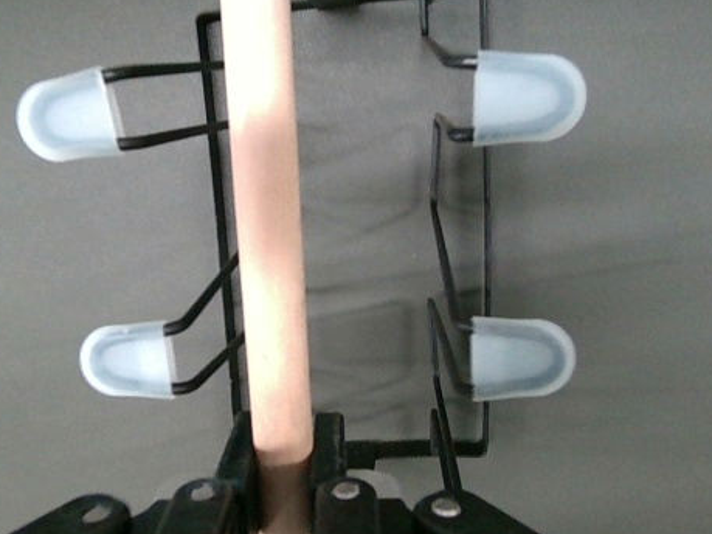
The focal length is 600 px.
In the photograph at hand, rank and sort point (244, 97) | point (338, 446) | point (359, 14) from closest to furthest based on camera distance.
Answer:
point (244, 97) < point (338, 446) < point (359, 14)

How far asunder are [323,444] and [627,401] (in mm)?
222

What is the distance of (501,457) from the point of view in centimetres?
32.1

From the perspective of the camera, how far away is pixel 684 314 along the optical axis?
0.974ft

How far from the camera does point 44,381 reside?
1.073 feet

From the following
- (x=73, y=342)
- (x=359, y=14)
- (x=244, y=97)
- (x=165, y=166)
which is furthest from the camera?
(x=73, y=342)

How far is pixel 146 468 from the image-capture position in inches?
13.23

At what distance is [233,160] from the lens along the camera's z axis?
122 mm

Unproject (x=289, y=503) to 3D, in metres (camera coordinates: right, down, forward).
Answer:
(-0.015, 0.053, 0.137)

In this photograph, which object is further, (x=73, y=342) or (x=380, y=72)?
(x=73, y=342)

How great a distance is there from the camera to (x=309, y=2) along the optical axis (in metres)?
0.255

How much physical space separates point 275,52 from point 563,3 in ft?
0.659

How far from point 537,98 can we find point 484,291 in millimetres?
172

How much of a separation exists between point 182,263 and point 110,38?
11.5 centimetres

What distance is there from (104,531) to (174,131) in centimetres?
21.4

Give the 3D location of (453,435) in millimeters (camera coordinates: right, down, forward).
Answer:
(51, 88, 320)

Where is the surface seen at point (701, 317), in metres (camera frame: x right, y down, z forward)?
(0.167, 0.024, 0.297)

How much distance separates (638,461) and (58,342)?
0.313 meters

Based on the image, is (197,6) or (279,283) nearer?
(279,283)

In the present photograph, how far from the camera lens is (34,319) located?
1.045 ft

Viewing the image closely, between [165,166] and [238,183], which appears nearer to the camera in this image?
[238,183]

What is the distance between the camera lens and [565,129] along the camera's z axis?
0.139 m

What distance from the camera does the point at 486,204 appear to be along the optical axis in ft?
0.946
